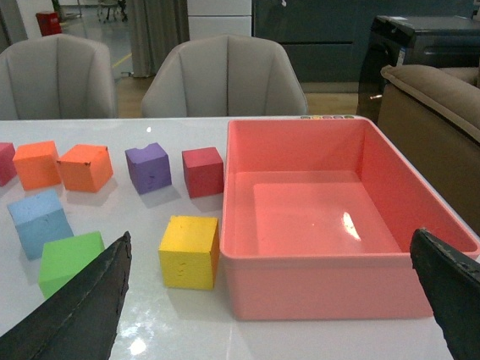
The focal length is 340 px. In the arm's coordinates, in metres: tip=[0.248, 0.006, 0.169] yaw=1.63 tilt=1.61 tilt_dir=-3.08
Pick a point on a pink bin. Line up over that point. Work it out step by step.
Pink bin: pixel (314, 283)
Where the gripper would land: below the picture
Gap right in the picture ~ 0.069 m
Gap up in the picture ~ 0.161 m
Picture right, in the arm's axes = (cos(yaw), sin(yaw)) = (cos(1.63), sin(1.63)) = (-0.059, 0.998)
Picture up, in the arm's axes = (-sin(yaw), cos(yaw)) = (-0.998, -0.059)
Move = gap right * picture right + gap up * picture up = 0.069 * (-0.059, 0.998) + 0.161 * (-0.998, -0.059) = (-0.165, 0.059) m
New position = tip + move = (0.248, 0.006) + (-0.165, 0.059) = (0.083, 0.065) m
Distance to move = sqrt((-0.165)**2 + 0.059**2) = 0.175 m
Already lined up (within 0.02 m)? 0.175 >= 0.02, so no
